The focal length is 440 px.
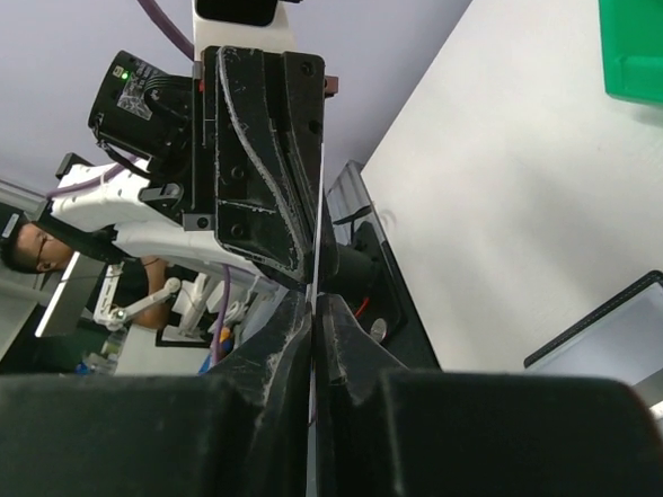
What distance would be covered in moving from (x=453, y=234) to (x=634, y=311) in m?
0.19

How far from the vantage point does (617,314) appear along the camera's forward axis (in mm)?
265

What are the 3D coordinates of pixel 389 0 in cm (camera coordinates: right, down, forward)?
(8.4, -35.9, 63.3)

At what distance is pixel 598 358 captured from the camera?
26.4 cm

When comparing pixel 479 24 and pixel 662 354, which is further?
pixel 479 24

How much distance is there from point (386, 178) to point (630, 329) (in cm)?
40.7

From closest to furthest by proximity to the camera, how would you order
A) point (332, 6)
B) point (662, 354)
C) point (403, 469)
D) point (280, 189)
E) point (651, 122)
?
point (403, 469) → point (280, 189) → point (662, 354) → point (651, 122) → point (332, 6)

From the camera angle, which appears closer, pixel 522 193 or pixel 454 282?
pixel 522 193

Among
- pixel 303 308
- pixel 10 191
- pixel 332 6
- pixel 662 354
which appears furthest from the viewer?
pixel 10 191

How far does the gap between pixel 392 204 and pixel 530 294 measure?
0.27 m

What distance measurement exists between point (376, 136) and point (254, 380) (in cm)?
71.6

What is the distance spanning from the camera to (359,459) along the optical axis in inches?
1.57

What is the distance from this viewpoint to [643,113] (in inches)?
11.87

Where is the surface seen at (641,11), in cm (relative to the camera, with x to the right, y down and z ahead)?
(18.6, -14.3, 26.6)

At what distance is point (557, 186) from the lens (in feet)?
1.13

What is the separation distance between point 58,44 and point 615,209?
682 millimetres

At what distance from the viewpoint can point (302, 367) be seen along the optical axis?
0.273 feet

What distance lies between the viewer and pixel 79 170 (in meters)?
0.47

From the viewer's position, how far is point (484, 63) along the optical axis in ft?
1.66

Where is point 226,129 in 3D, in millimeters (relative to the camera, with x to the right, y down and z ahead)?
(-53, -60, 219)

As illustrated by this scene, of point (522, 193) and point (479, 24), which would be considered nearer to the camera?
point (522, 193)

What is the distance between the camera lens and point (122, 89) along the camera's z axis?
267 millimetres

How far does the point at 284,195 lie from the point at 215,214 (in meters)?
0.06
